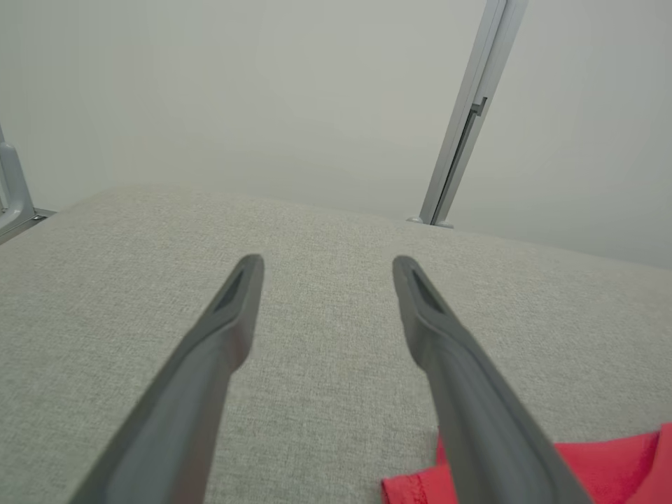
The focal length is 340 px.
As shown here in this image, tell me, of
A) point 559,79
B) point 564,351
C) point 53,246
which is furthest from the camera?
point 559,79

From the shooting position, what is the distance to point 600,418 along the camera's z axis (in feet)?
0.753

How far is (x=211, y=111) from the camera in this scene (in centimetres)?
72.1

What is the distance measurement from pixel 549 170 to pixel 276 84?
0.595 meters

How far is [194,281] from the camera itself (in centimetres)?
29.0

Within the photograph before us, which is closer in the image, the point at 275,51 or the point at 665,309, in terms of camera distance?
the point at 665,309

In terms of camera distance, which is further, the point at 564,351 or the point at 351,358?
the point at 564,351

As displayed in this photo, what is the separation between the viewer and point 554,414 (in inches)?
8.95

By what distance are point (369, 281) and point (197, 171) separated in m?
0.633

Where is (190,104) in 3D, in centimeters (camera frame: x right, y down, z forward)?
(-31.0, -31.5, 71.8)

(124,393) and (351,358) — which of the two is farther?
(351,358)

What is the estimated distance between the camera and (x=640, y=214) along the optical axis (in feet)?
2.405

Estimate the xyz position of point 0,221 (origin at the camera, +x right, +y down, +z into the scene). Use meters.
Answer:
(-0.868, -0.078, 0.856)

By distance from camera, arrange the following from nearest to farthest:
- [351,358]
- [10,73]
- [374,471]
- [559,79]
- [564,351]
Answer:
[374,471] → [351,358] → [564,351] → [559,79] → [10,73]

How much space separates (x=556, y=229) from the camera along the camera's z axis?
30.71 inches

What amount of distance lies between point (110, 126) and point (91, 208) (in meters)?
0.499

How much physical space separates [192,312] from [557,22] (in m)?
0.743

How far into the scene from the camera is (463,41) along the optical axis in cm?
59.8

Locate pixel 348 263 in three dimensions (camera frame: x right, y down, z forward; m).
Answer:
(0.013, 0.011, 0.347)

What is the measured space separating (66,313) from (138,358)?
3.00 inches

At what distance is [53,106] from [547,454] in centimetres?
105.8

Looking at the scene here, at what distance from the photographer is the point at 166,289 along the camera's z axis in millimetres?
279

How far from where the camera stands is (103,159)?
0.819 metres
